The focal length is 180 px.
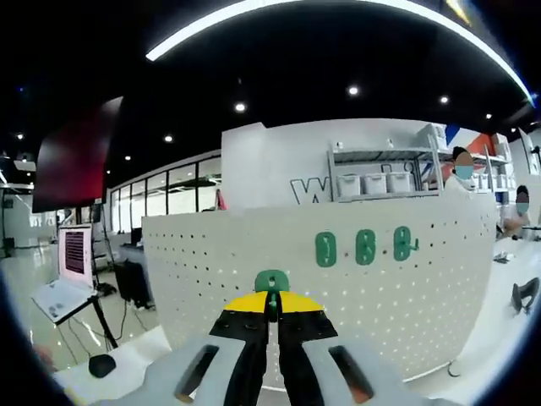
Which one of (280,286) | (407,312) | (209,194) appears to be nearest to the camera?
(280,286)

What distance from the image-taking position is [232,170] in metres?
2.720

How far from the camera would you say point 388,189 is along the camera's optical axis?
185.2 cm

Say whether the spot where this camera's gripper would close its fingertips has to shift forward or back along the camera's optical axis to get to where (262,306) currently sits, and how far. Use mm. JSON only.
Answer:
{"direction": "back", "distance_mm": 42}

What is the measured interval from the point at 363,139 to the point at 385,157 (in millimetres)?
472

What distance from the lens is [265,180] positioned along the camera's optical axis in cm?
268.1

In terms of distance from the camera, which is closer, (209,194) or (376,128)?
(376,128)

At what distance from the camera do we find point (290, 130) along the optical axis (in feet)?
8.728

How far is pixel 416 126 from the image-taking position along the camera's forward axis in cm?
208.6

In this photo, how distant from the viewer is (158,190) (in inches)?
163.14

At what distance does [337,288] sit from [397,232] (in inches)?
4.19

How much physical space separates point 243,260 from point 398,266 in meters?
0.213

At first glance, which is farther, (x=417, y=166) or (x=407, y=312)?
(x=417, y=166)

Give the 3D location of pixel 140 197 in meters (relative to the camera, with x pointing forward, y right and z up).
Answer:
(4.339, -4.023, 0.361)

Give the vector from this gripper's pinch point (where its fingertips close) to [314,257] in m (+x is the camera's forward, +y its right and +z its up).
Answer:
(0.088, 0.041, -0.005)

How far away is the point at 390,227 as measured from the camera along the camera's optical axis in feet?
0.617

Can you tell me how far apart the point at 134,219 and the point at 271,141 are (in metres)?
4.794

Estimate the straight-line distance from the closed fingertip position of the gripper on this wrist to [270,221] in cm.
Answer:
11.3

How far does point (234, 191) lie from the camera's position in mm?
2704

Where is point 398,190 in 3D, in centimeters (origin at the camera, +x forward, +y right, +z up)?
(176.1, 150.3, 22.4)

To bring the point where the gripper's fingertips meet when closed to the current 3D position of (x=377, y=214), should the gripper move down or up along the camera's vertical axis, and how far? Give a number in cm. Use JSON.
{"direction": "up", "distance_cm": 4.9}

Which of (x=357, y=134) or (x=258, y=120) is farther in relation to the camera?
(x=258, y=120)

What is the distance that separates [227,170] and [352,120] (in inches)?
85.76

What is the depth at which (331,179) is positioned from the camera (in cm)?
193.3

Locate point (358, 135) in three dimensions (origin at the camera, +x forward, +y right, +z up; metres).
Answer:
(2.382, 1.325, 1.142)

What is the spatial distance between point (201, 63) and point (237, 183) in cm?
190.1

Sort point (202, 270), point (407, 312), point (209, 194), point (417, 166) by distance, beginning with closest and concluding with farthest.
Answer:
point (407, 312), point (202, 270), point (417, 166), point (209, 194)
